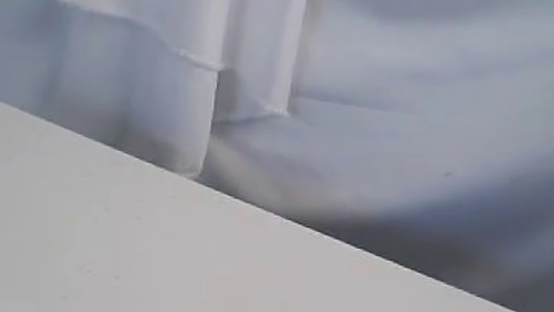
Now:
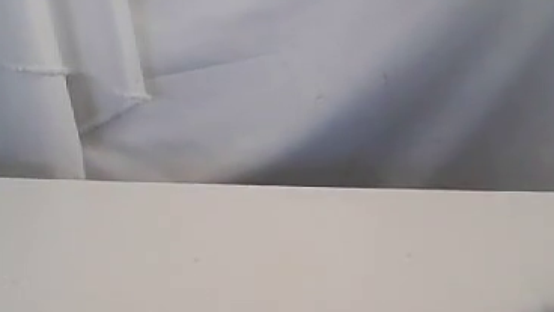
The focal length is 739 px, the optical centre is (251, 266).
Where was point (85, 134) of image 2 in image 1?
[216, 125]
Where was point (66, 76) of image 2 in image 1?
[219, 72]
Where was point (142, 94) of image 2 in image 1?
[282, 111]
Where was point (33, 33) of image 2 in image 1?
[205, 27]
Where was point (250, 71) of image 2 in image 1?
[390, 126]
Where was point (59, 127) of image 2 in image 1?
[196, 116]
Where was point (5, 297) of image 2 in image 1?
[104, 290]
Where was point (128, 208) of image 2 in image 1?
[235, 232]
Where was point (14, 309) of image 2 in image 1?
[109, 306]
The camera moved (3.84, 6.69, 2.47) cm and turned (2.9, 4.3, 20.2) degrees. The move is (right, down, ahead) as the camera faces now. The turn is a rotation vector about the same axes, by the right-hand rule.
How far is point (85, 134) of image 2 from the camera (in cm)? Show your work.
Match in image 1: (216, 125)
Lens distortion: small
With the camera's turn undone = (216, 125) rotated by (-2.9, -4.3, -20.2) degrees = (122, 192)
Shift in y = 192 - 134 = 58 px
Pixels from centre = 192 - 266 = -74 px
Depth = (focal length · move down - pixels from centre · move ahead) / shift = (739 · 6.69 - (-74) · 2.47) / 58 = (4943.91 - (-182.78)) / 58 = 5126.69 / 58 = 88.4 cm
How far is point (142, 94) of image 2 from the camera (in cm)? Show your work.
Match in image 1: (282, 111)
Lens distortion: small
With the camera's turn undone = (282, 111) rotated by (-2.9, -4.3, -20.2) degrees = (179, 157)
Shift in y = 157 - 94 = 63 px
Pixels from centre = 157 - 266 = -109 px
Depth = (focal length · move down - pixels from centre · move ahead) / shift = (739 · 6.69 - (-109) · 2.47) / 63 = (4943.91 - (-269.23)) / 63 = 5213.14 / 63 = 82.7 cm
